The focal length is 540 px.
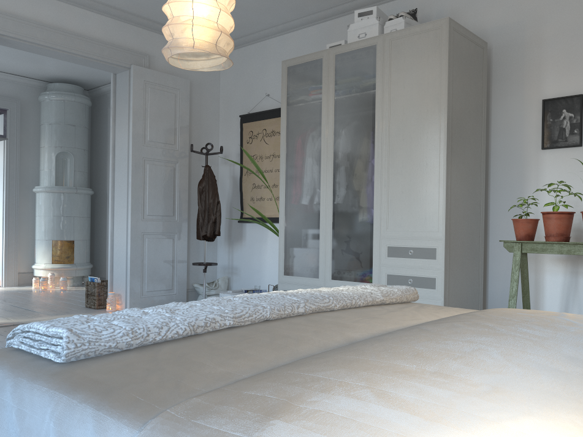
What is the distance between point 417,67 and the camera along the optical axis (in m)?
3.59

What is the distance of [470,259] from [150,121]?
10.7 feet

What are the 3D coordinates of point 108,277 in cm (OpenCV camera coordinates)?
(-180, 58, 535)

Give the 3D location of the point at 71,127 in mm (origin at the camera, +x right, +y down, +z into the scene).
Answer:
(-2952, -1224, 7321)

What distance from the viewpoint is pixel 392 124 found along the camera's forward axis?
12.2ft

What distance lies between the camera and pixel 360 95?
267 inches

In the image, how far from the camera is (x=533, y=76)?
3822mm

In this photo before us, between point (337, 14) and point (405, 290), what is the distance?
3537 millimetres

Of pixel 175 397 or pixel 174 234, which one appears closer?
pixel 175 397

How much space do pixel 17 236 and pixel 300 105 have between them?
4.17 metres

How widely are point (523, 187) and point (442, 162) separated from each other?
79 cm

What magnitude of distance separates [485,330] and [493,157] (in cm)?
314

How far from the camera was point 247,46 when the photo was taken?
5768 millimetres

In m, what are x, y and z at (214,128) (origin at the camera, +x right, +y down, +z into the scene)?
(-0.85, -0.99, 5.99)

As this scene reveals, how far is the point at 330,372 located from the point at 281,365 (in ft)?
0.72

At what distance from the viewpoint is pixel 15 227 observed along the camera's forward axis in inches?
286

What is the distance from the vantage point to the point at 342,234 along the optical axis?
6270 millimetres

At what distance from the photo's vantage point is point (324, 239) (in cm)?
406

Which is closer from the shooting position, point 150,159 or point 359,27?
point 359,27

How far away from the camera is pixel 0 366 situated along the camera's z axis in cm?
115

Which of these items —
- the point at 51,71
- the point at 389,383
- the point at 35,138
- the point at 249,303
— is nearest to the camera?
the point at 389,383

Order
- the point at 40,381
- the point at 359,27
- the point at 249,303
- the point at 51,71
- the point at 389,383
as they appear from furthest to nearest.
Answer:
the point at 51,71 > the point at 359,27 > the point at 249,303 > the point at 40,381 > the point at 389,383

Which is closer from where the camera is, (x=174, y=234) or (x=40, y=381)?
(x=40, y=381)
